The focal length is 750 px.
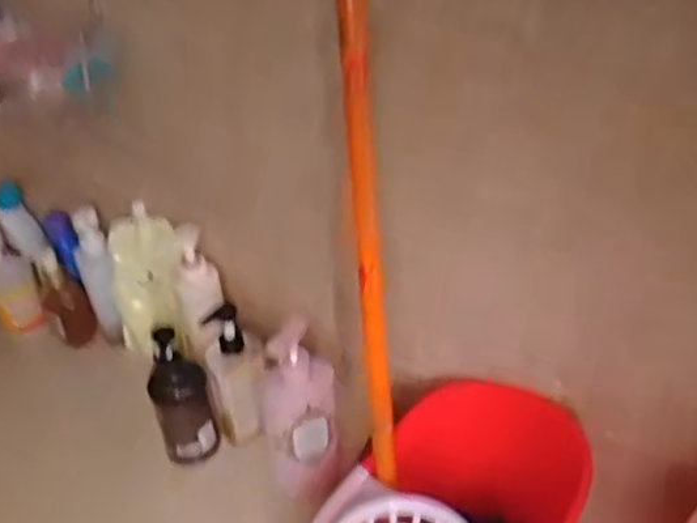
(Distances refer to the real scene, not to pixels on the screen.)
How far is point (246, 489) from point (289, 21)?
61.3 centimetres

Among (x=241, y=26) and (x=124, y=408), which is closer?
(x=241, y=26)

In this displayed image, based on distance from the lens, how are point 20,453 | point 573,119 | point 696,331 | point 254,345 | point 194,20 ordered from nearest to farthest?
1. point 573,119
2. point 696,331
3. point 194,20
4. point 254,345
5. point 20,453

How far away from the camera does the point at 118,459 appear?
108.2cm

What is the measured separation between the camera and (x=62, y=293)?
1164 millimetres

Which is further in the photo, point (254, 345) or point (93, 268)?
point (93, 268)

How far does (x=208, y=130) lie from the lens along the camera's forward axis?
3.162 ft

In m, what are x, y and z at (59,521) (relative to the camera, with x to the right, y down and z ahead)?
(-0.394, 0.354, 1.041)

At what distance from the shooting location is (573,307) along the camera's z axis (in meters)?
0.804

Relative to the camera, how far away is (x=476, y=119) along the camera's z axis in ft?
2.445

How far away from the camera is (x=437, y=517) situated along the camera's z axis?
77.2 centimetres

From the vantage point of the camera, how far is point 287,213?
100.4 centimetres

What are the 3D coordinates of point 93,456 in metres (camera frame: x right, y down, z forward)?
(-0.364, 0.280, 1.090)

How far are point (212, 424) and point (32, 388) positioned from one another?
0.339 metres

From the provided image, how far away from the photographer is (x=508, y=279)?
2.639ft

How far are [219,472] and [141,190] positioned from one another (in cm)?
40.7

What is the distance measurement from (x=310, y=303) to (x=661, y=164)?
21.35 inches

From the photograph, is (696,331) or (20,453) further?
(20,453)

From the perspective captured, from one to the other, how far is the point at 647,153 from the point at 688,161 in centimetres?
3.6

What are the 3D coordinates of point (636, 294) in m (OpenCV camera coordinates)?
(0.297, 0.034, 0.766)

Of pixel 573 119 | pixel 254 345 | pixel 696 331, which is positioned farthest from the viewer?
pixel 254 345

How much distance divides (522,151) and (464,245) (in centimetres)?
12.3

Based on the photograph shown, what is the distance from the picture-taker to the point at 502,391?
3.041 ft
